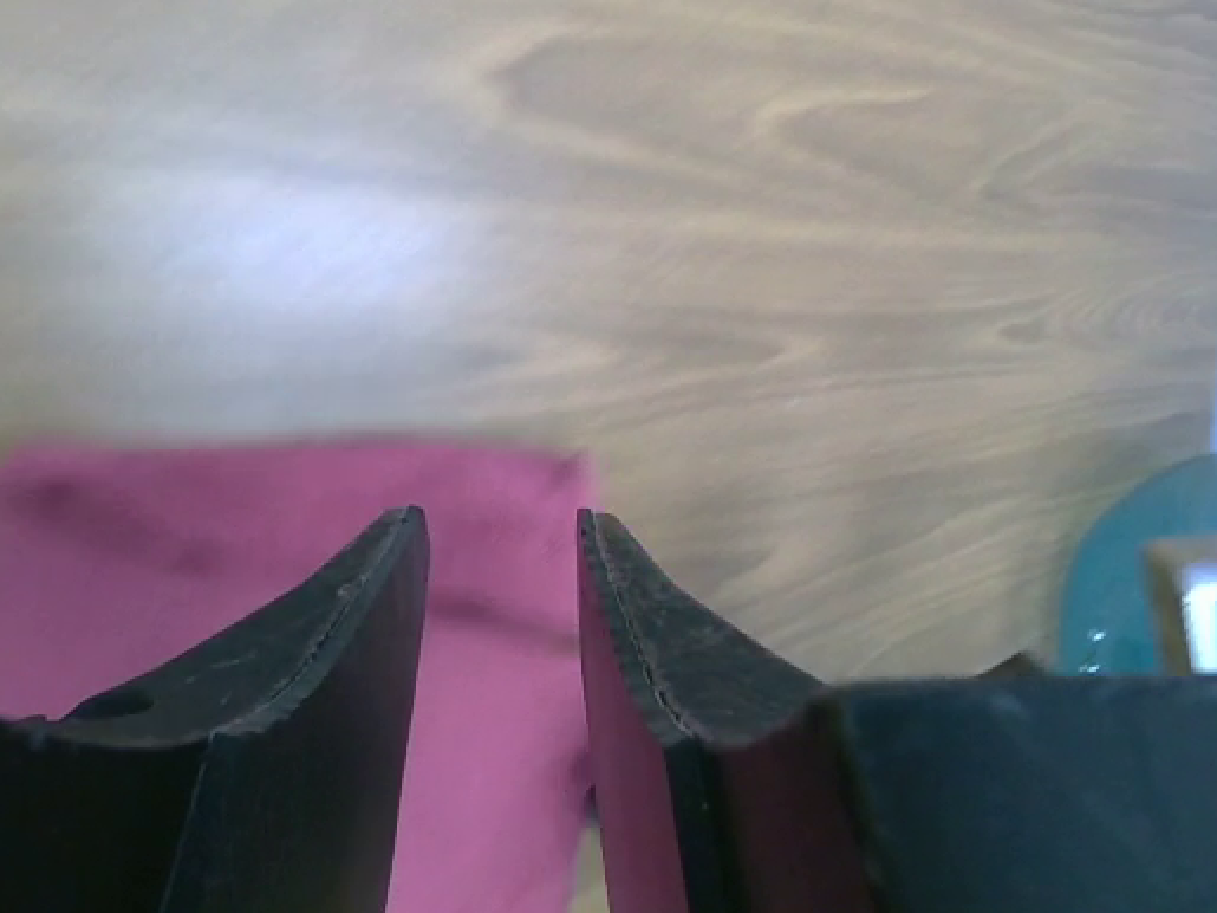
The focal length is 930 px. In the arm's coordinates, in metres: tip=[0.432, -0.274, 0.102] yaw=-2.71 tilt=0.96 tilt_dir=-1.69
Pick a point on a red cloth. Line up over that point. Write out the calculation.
Red cloth: at (121, 554)
Where the gripper would land: (301, 463)
Offset right in the image ~ -0.042 m
Offset up in the image ~ -0.014 m
Image right, in the arm's axes = (cos(yaw), sin(yaw)) = (cos(-2.71), sin(-2.71)) = (-0.908, -0.418)
Image up, in the arm's axes = (-sin(yaw), cos(yaw)) = (0.418, -0.908)
Move = offset right * image right + offset up * image up = -0.042 * (-0.908, -0.418) + (-0.014) * (0.418, -0.908) = (0.032, 0.030) m
Target = tip + move = (0.432, -0.274) + (0.032, 0.030) = (0.464, -0.244) m
Distance to move = sqrt(0.032**2 + 0.030**2) = 0.044 m
Lined up to begin with (within 0.02 m)? 0.044 >= 0.02, so no
